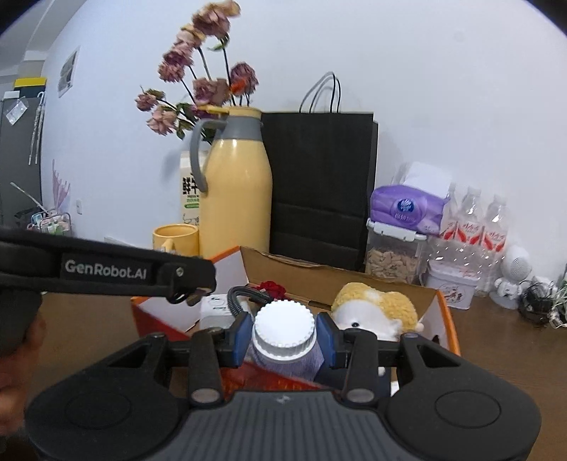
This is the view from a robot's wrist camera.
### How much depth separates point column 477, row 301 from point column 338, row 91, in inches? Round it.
3

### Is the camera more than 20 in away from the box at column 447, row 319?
No.

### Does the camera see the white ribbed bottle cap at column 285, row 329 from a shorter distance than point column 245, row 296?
Yes.

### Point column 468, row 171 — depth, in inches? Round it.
17

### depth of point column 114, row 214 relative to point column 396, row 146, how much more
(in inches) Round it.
21

